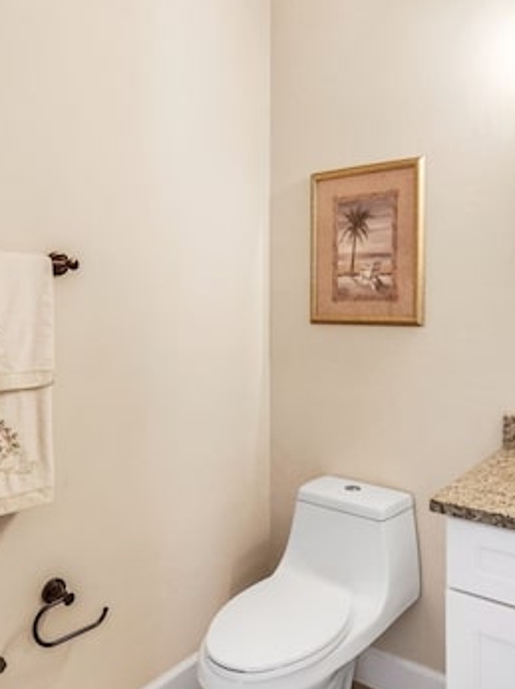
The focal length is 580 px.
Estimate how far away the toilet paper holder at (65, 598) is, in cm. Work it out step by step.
Opposite edges: (43, 585), (104, 622)
True size ~ 18.5 cm
Size in pixels = sqrt((104 - 43)**2 + (622 - 585)**2) = 71 px
Depth = focal length * true size / size in pixels = 580 * 18.5 / 71 = 151.1 cm
